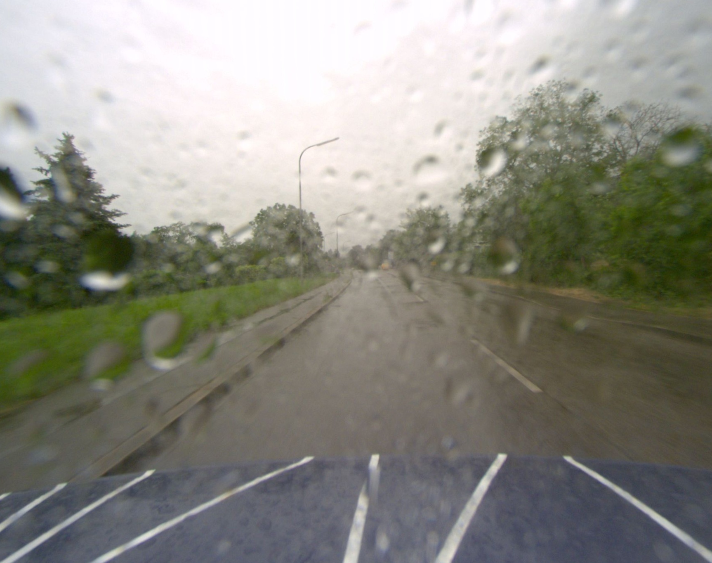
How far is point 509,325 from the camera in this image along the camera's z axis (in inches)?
359

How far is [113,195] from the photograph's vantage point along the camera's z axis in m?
22.4

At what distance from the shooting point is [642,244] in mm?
12328

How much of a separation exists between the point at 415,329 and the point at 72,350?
6585mm

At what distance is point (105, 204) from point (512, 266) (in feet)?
79.7

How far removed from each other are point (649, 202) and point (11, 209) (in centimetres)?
2760

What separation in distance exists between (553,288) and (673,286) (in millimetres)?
5769

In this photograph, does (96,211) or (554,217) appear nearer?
(554,217)

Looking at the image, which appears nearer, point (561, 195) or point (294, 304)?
point (294, 304)

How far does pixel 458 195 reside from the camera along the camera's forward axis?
48575 millimetres

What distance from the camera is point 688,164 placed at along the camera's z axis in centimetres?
1201

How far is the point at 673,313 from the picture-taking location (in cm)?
911

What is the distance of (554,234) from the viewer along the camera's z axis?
18075mm

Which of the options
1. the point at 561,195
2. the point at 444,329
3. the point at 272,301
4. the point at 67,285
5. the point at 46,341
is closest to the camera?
the point at 46,341

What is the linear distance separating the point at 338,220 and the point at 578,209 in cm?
3885

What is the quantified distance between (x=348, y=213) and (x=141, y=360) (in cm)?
4733

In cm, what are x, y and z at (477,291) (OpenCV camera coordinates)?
(622, 50, 1875)

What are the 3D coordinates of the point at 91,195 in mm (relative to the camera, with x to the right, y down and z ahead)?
(-14037, -4611, 20754)

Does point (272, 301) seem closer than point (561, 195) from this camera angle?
Yes

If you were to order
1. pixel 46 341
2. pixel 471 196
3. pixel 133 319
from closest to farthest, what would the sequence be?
pixel 46 341 → pixel 133 319 → pixel 471 196

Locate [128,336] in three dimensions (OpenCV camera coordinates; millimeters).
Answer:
(-4166, 998, 7222)

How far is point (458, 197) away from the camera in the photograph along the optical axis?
48228mm

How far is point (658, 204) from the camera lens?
1183 centimetres
